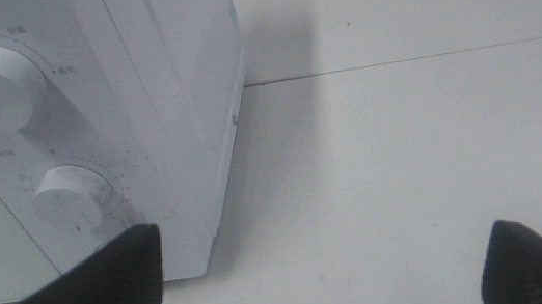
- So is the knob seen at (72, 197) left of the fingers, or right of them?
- Left, I think.
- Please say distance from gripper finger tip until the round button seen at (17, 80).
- Something like 18.5 centimetres.
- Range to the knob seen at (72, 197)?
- It's about 27.6 centimetres away.
